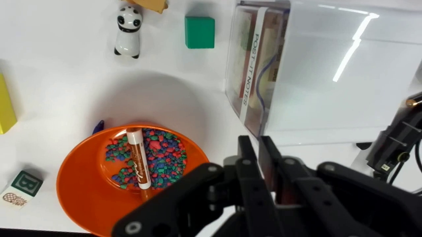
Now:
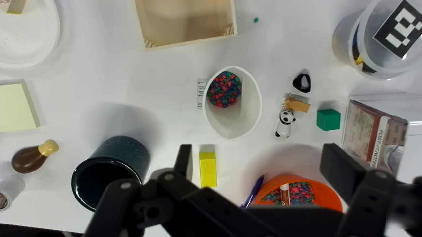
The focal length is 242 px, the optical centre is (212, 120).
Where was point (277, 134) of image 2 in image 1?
[115, 50]
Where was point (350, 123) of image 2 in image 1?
[234, 43]
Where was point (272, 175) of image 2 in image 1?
[118, 121]
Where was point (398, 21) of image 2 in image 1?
out of view
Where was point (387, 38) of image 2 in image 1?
out of view
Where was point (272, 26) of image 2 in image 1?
out of view
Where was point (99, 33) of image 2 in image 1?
out of view
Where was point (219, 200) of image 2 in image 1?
on the gripper
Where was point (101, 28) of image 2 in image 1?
out of view
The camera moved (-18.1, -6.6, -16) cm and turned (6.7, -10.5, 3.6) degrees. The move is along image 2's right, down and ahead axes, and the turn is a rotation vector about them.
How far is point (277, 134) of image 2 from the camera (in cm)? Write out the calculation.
In image 1: (115, 50)
Lens distortion: small
Corrected for the turn = (115, 50) rotated by (-6.7, 10.5, -3.6) degrees = (162, 87)
Shift in x = 162 - 277 = -115 px
Pixels from centre = 162 - 212 = -50 px
Depth = (focal length * move right - pixels from centre * move ahead) / shift = (242 * (-18.1) - (-50) * (-16)) / (-115) = (-4380.2 - 800) / (-115) = -5180.2 / (-115) = 45.0 cm
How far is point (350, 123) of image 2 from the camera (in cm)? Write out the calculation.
In image 1: (234, 43)
Lens distortion: small
Corrected for the turn = (234, 43) rotated by (-6.7, 10.5, -3.6) degrees = (275, 69)
Shift in x = 275 - 350 = -75 px
Pixels from centre = 275 - 212 = 63 px
Depth = (focal length * move right - pixels from centre * move ahead) / shift = (242 * (-18.1) - 63 * (-16)) / (-75) = (-4380.2 - (-1008)) / (-75) = -3372.2 / (-75) = 45.0 cm
